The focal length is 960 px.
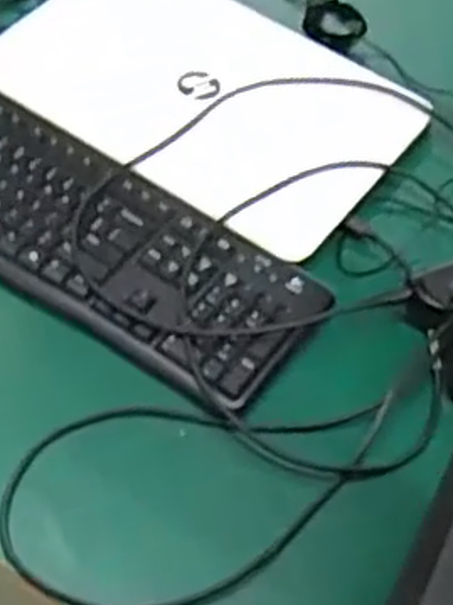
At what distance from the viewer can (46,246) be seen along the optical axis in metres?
0.786

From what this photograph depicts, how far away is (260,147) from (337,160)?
72 millimetres

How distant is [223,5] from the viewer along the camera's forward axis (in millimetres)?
952

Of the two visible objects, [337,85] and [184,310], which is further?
[337,85]

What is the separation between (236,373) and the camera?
0.725m

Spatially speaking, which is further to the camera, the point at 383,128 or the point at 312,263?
the point at 383,128

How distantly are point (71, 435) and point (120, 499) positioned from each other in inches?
2.35

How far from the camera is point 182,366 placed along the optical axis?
0.721m

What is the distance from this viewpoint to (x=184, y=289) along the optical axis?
2.508 ft

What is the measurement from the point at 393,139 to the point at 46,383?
1.265ft

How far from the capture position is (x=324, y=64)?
0.928 m

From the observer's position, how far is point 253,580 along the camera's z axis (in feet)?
2.108

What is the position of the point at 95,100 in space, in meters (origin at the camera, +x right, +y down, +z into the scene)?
(-0.119, -0.183, 0.876)

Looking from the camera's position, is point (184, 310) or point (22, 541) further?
point (184, 310)

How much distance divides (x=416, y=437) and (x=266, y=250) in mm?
198

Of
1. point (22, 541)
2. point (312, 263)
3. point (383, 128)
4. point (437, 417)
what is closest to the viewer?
point (22, 541)

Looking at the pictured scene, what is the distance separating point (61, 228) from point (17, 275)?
5.7 centimetres

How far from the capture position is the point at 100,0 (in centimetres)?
96.8

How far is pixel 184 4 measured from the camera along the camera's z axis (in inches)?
37.74

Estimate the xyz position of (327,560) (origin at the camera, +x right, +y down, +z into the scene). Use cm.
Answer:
(6.8, 17.5, 64.5)

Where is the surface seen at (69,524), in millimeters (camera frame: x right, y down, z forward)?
(-108, 153, 654)

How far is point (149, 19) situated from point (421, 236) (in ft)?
1.137

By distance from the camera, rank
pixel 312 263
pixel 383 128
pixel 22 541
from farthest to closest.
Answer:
pixel 383 128, pixel 312 263, pixel 22 541
